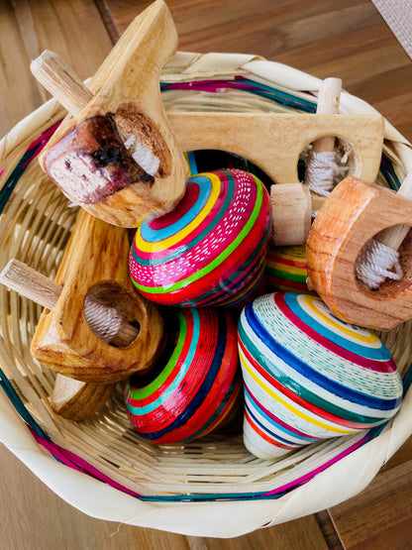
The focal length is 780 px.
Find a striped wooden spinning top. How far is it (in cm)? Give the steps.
Location: (310, 374)
Edges: (239, 338), (391, 415)
Span in pixels = √((391 − 239)² + (415 − 338)²) = 170 px
Real span ≈ 6.3 cm
Distance from the camera = focal length × real span / span in pixels = 780 × 6.3 / 170 = 28.9 cm
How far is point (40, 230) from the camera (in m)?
0.347
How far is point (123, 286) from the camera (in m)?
0.316
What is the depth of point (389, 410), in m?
0.284
